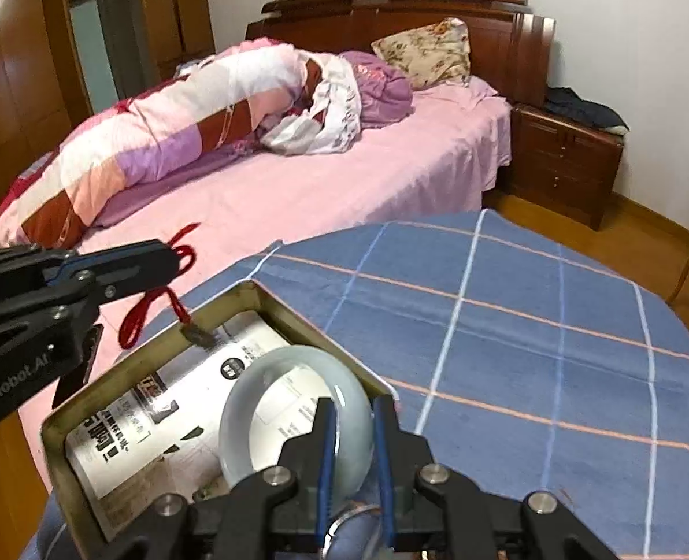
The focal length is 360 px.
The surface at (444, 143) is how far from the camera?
Somewhere near 96.5 cm.

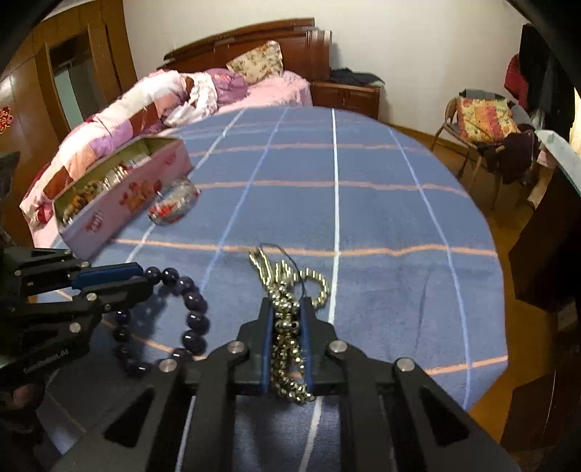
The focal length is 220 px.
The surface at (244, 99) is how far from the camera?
Somewhere near 108.1 cm.

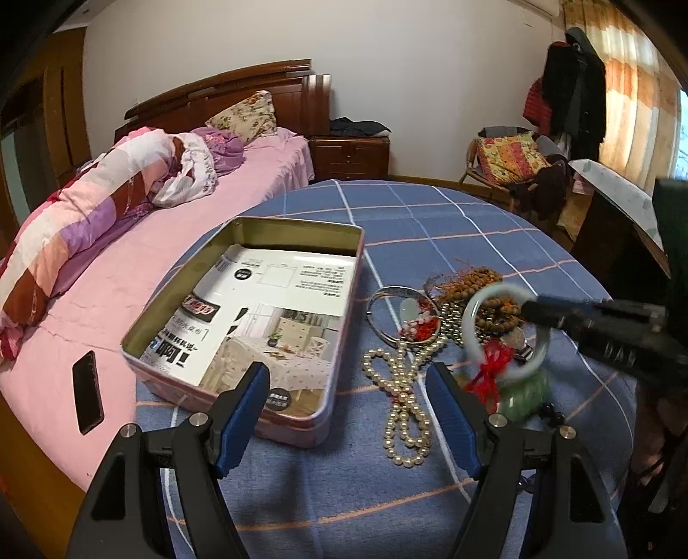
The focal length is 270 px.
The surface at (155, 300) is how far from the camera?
Somewhere near 16.3 cm.

